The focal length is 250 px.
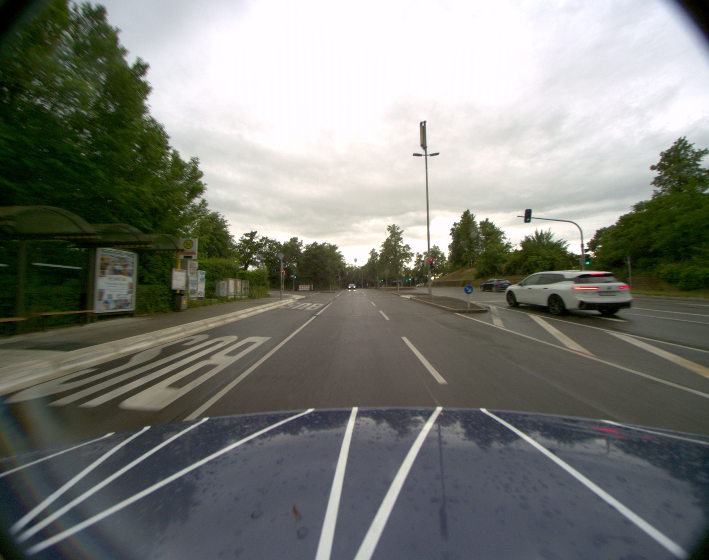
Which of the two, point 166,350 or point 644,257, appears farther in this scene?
point 644,257

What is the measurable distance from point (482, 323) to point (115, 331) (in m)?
11.5

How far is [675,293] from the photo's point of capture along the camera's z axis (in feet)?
53.2

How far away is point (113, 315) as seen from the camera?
7.91 metres

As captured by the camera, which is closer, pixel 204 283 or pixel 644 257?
pixel 204 283

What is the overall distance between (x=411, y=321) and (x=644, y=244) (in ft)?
74.8

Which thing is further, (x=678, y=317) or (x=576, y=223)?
(x=576, y=223)

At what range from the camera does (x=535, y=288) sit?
35.1 ft

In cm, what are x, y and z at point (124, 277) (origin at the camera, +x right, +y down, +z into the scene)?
(-771, -18, 829)

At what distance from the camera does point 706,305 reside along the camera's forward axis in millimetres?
11613

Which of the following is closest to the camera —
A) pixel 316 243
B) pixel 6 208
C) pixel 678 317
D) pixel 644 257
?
pixel 6 208

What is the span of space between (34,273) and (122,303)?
2004mm

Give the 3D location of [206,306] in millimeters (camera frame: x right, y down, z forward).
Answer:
(-7829, 1260, 13084)

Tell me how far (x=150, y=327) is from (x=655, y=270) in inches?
1199

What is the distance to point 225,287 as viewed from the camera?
613 inches

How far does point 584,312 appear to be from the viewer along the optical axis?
8485mm

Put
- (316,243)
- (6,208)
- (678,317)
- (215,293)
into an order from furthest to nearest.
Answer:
(316,243) > (215,293) > (678,317) > (6,208)

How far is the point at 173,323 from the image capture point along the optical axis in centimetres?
840

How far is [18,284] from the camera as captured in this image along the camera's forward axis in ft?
18.7

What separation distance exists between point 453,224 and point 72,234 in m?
69.4

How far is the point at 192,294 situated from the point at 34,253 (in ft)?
19.1

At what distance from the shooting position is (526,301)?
11123mm

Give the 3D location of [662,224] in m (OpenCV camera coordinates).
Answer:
(23.73, -4.49, 19.25)
